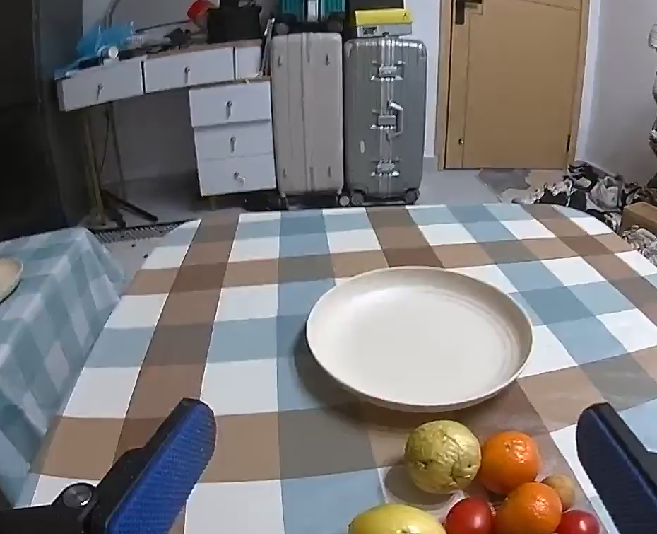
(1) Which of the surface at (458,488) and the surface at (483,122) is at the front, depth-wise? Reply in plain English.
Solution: The surface at (458,488) is the nearer one.
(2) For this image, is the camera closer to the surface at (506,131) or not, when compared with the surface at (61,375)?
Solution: no
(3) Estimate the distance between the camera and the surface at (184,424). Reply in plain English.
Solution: Looks like 0.09 m.
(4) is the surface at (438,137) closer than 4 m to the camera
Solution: yes
